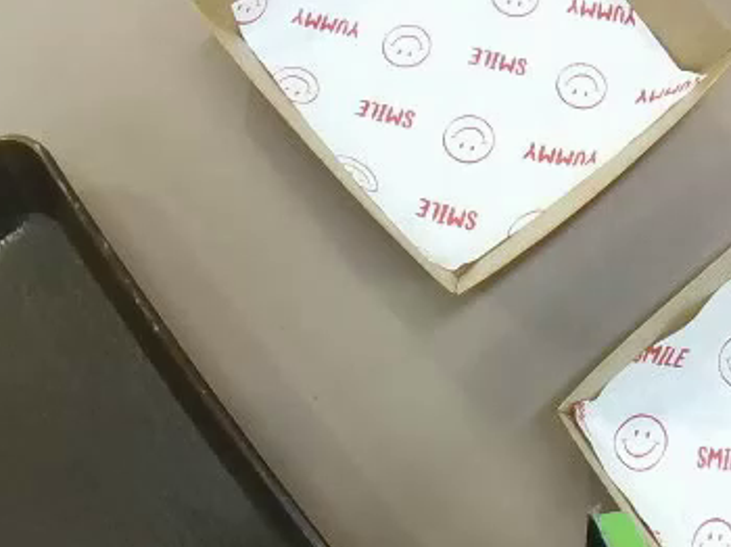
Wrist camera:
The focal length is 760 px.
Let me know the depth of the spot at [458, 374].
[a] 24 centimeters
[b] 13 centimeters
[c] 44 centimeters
a
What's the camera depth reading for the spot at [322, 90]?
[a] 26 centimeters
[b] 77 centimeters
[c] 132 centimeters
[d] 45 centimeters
a
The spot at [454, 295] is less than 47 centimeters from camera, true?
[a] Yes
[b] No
a
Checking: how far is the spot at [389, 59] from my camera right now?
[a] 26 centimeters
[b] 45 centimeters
a
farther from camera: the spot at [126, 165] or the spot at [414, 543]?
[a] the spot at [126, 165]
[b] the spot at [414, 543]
a
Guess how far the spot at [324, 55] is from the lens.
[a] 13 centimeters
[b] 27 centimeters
b
